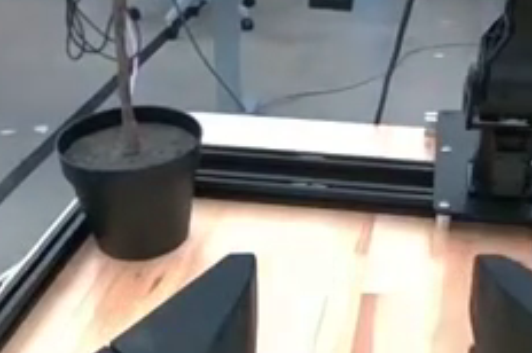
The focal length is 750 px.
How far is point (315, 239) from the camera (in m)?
0.657
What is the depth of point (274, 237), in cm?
65.8
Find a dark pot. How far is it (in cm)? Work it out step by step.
Position in the image: (136, 200)
Edge pixels: (69, 183), (193, 183)
Apparent span = 193 - 69 = 124 px
Actual span ≈ 9.9 cm
Depth = focal length * actual span / apparent span = 750 * 9.9 / 124 = 59.9 cm
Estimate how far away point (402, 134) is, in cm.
82.9
